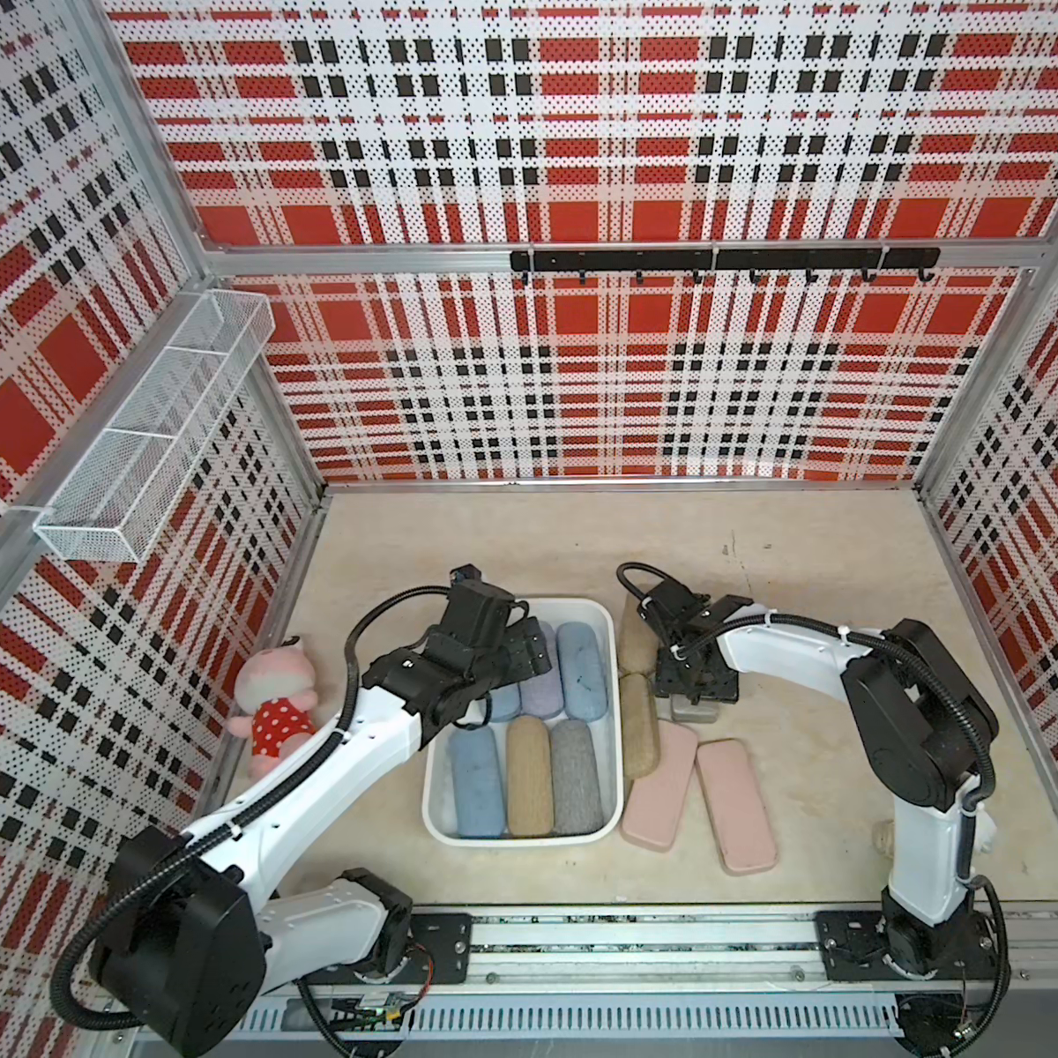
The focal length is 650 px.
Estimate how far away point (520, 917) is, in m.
0.781
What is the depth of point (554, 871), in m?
0.812
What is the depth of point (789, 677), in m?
0.624
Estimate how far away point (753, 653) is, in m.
0.654
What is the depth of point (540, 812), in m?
0.819
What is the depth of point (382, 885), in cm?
69.2
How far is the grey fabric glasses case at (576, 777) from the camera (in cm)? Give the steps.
Opposite edges: (572, 719), (579, 835)
True size ≈ 15.1 cm
Size in pixels = sqrt((579 - 572)^2 + (835 - 719)^2) = 116 px
Distance from the camera = focal length * true size / size in pixels = 650 * 15.1 / 116 = 84.6 cm
